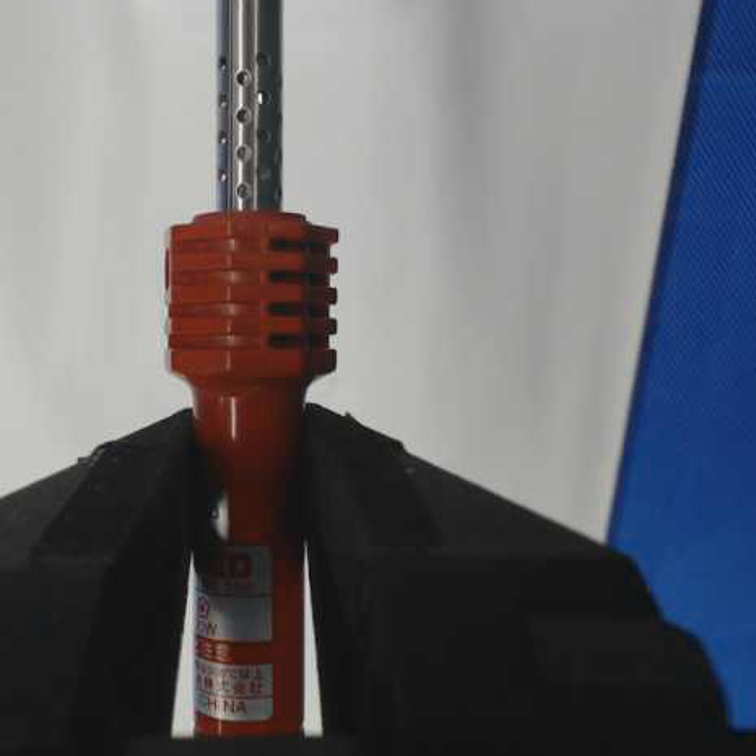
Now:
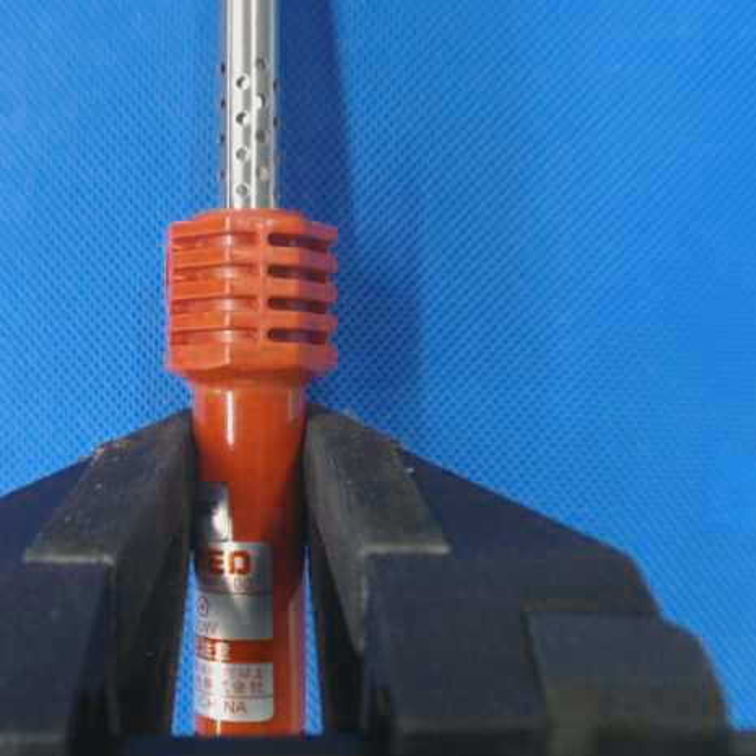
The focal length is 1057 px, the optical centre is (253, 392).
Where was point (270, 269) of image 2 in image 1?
moved
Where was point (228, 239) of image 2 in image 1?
moved
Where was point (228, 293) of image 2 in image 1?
moved
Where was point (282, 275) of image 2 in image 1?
moved
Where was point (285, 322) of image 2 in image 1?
moved
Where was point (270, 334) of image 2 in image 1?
moved
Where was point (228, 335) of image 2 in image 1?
moved
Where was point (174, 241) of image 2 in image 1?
moved
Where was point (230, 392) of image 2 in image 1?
moved
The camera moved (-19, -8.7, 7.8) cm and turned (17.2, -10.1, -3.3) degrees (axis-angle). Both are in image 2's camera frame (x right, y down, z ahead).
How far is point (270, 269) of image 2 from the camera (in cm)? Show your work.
Match in image 1: it moved, so can't triangulate
Depth ≈ 14.5 cm
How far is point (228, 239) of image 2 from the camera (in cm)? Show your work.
Match in image 1: it moved, so can't triangulate
Depth ≈ 14.4 cm
